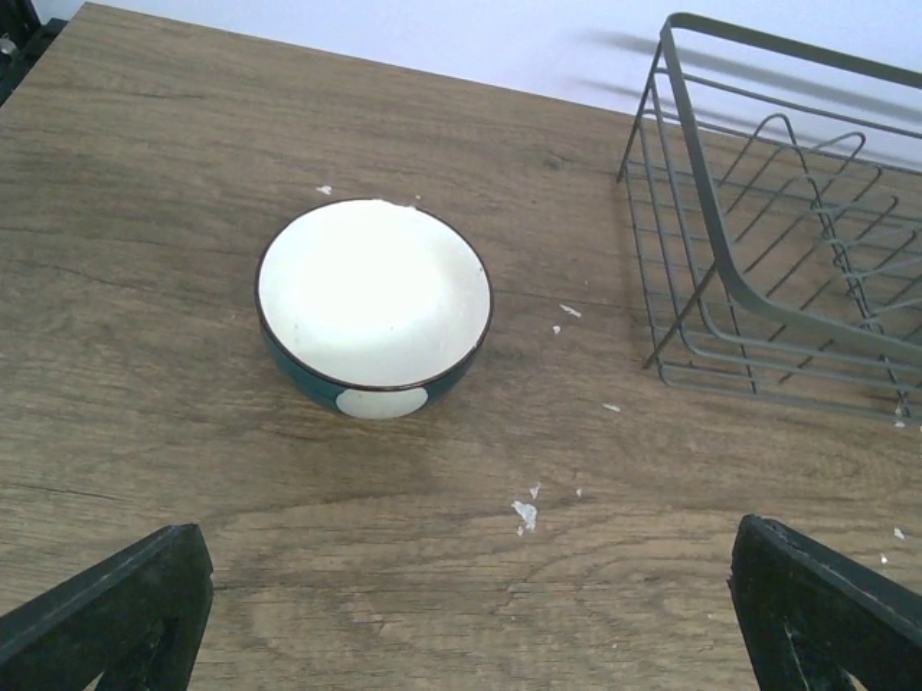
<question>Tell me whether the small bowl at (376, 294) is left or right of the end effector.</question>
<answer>Left</answer>
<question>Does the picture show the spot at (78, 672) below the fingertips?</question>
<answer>Yes</answer>
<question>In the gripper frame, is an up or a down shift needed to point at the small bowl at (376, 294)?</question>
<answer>Down</answer>
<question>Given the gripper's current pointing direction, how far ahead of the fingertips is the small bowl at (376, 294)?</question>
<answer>9.2 inches</answer>
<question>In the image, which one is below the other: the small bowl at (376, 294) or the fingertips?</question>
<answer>The fingertips</answer>
